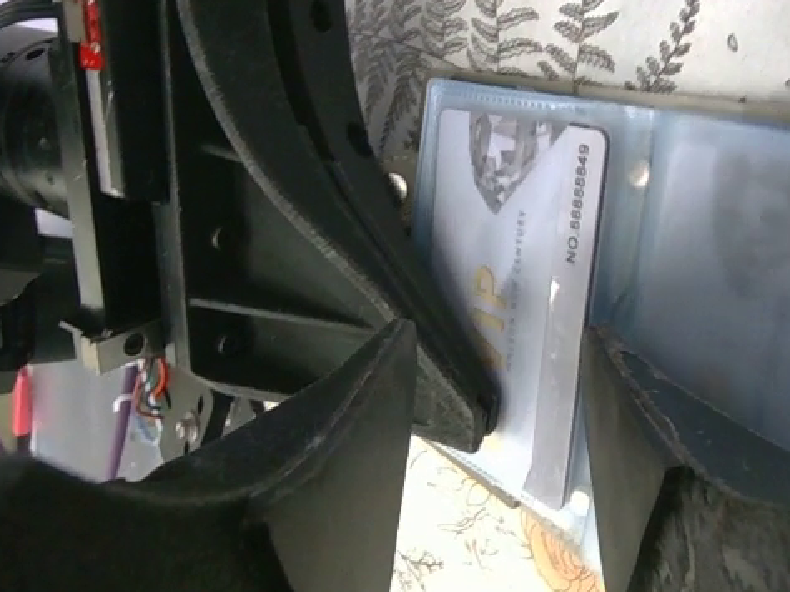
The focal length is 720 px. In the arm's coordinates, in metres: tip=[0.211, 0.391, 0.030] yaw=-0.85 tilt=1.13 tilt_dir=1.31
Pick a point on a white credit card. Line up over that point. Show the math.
White credit card: at (516, 180)
Spot straight below the gripper: (546, 333)
Offset right in the image ≈ -0.007 m
Offset up in the image ≈ 0.034 m
Image right, in the arm's axes = (cos(yaw), sin(yaw)) = (cos(-0.85), sin(-0.85)) = (0.660, -0.751)
Image up, in the arm's axes = (-sin(yaw), cos(yaw)) = (0.751, 0.660)
Move = offset right × image right + offset up × image up = -0.007 × (0.660, -0.751) + 0.034 × (0.751, 0.660) = (0.021, 0.028) m
Goal = tip + move = (0.211, 0.391) + (0.021, 0.028) = (0.232, 0.419) m
Distance to move = √(0.021² + 0.028²) = 0.035 m
Lined up to begin with (within 0.02 m)? 0.035 ≥ 0.02, so no
